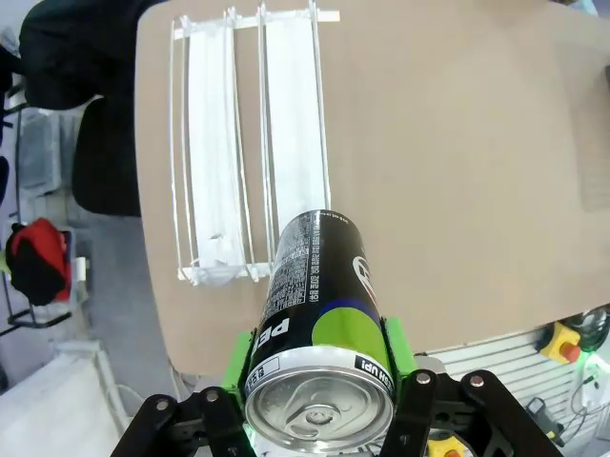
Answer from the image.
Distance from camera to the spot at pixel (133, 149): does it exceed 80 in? No.
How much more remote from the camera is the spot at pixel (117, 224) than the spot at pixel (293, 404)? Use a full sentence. The additional distance from the camera to the spot at pixel (117, 224), beyond the spot at pixel (293, 404), is 49.3 in.
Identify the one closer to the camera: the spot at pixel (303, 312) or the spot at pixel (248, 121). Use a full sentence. In the depth comparison of the spot at pixel (303, 312) and the spot at pixel (248, 121), the closer one is the spot at pixel (303, 312).
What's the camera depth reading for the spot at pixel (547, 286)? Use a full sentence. The distance from the camera to the spot at pixel (547, 286) is 19.2 in.
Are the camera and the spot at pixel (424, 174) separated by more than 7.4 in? Yes.
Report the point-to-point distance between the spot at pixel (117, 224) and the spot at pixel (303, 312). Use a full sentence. The actual distance between the spot at pixel (117, 224) and the spot at pixel (303, 312) is close to 59.4 in.
